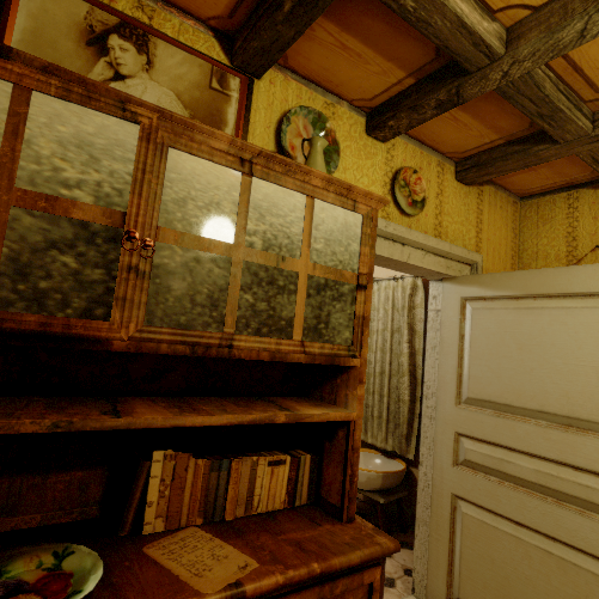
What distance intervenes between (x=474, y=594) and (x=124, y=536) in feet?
6.78

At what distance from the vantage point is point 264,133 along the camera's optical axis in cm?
180

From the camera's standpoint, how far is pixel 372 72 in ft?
6.11

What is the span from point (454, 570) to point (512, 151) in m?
2.54

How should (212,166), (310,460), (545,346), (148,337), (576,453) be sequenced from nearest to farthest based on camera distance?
1. (148,337)
2. (212,166)
3. (310,460)
4. (576,453)
5. (545,346)

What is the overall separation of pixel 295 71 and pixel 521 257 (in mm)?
2297

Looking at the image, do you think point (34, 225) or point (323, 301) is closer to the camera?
point (34, 225)

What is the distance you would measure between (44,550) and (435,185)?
261 cm

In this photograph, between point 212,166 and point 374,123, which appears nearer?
point 212,166

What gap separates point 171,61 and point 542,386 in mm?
2368

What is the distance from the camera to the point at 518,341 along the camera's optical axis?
220 cm

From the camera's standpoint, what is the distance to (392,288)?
157 inches

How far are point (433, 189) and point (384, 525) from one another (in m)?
2.74

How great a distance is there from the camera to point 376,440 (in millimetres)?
3925

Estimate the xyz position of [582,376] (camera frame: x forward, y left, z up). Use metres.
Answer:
(1.94, -1.39, -0.37)

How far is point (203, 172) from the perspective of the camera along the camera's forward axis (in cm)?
114

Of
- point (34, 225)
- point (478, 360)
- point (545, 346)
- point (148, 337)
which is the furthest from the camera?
point (478, 360)

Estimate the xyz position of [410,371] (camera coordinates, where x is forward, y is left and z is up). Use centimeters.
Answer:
(364, -104, -67)

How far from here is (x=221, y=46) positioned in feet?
5.53

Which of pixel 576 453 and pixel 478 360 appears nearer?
pixel 576 453

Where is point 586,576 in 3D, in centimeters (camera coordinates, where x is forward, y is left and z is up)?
(183, -131, -127)

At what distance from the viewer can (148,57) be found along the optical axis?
4.89ft

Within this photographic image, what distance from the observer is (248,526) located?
131 cm
